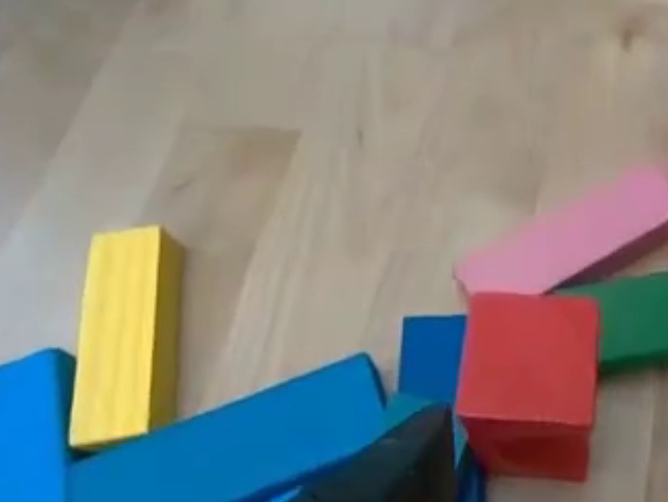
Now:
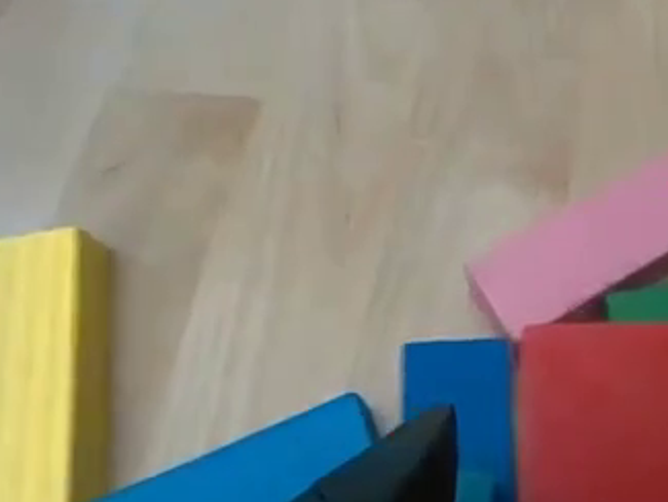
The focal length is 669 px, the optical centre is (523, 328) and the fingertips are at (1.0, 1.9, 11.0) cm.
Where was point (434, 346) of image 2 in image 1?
[426, 320]
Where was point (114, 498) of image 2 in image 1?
[180, 423]
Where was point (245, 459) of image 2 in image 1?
[279, 402]
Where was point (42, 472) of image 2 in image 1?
[128, 405]
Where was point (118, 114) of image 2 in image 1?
[189, 142]
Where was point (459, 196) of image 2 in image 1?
[451, 207]
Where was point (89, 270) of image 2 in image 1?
[166, 259]
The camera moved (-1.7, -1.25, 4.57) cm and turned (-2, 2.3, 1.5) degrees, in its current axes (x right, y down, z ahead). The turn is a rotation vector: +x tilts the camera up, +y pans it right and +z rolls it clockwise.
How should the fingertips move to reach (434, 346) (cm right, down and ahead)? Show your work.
In image 1: (426, 320)
Lens distortion: small
Without the rotation = (426, 320) rotated by (2, -2.3, -1.5) degrees = (398, 299)
Shift in y = 299 − 346 = -47 px
Pixels from centre = 299 − 328 = -29 px
Depth = (focal length × move down − pixels from centre × move ahead) / shift = (669 × (-1.25) − (-29) × 4.57) / (-47) = (-836.25 − (-132.53)) / (-47) = -703.72 / (-47) = 15.0 cm
Right of the camera = (x − centre x) × depth / focal length = (434 − 523) × 15.0 / 669 = -2.0 cm
Down from the camera = (y − centre y) × depth / focal length = (346 − 328) × 15.0 / 669 = 0.4 cm
Offset = (right, down, depth) − fingertips = (-2.0, 0.4, 15.0) − (1.0, 1.9, 11.0) = (-3.0, -1.5, 4.0) cm
Between the fingers? no
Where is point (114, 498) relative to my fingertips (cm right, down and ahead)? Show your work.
In image 1: (180, 423)
Lens distortion: small
Without the rotation = (180, 423) rotated by (2, -2.3, -1.5) degrees = (149, 411)
Shift in y = 411 − 498 = -87 px
Pixels from centre = 411 − 328 = 83 px
Depth = (focal length × move down − pixels from centre × move ahead) / shift = (669 × (-1.25) − 83 × 4.57) / (-87) = (-836.25 − 379.31) / (-87) = -1215.56 / (-87) = 14.0 cm
Right of the camera = (x − centre x) × depth / focal length = (114 − 523) × 14.0 / 669 = -8.6 cm
Down from the camera = (y − centre y) × depth / focal length = (498 − 328) × 14.0 / 669 = 3.6 cm
Offset = (right, down, depth) − fingertips = (-8.6, 3.6, 14.0) − (1.0, 1.9, 11.0) = (-9.6, 1.7, 3.0) cm
Between the fingers? no
